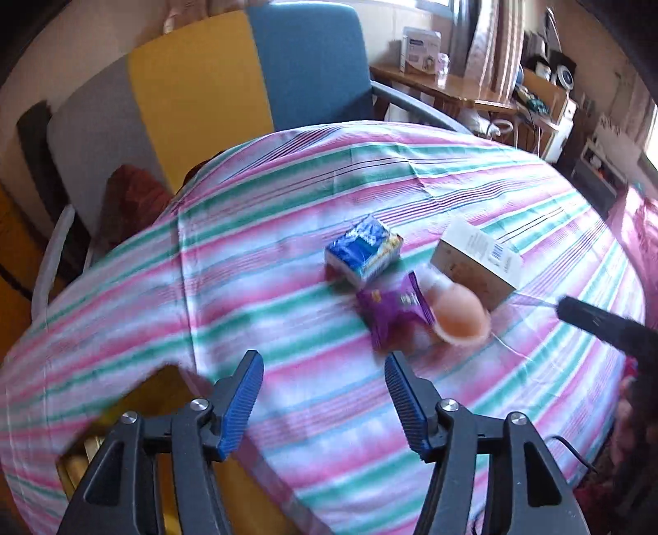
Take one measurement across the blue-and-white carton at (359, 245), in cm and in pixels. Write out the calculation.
Physical size ≈ 5.6 cm
Opposite edges: (347, 230), (382, 271)
Size in the image = √((382 - 347)² + (271 - 230)²) = 54 px
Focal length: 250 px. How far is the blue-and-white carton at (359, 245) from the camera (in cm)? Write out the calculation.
Depth = focal length × physical size / size in the image = 250 × 5.6 / 54 = 25.9 cm
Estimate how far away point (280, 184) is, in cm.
31.3
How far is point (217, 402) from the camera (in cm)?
7.4
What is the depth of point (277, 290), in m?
0.259
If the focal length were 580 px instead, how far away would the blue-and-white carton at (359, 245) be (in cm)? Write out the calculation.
Depth = focal length × physical size / size in the image = 580 × 5.6 / 54 = 60.1 cm
